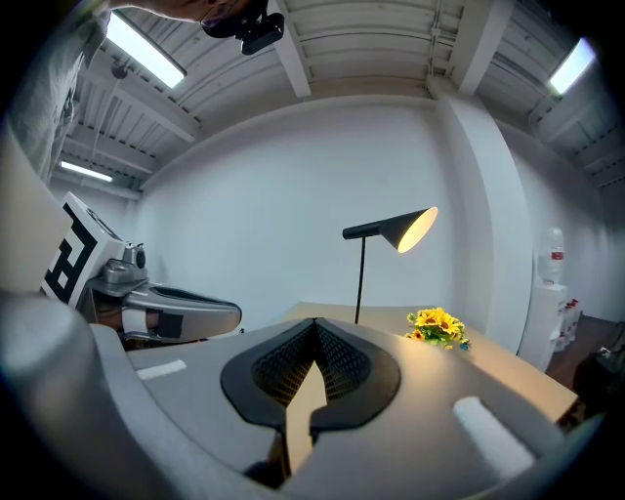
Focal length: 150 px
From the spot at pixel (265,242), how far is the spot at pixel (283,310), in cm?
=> ~56.4 cm
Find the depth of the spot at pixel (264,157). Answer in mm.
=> ~1254 mm
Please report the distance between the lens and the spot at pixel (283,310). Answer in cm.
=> ~109.6 cm
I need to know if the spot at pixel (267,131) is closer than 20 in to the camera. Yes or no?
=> no
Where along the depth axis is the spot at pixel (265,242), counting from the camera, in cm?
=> ~117.9 cm
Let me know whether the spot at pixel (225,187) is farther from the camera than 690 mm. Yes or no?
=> yes
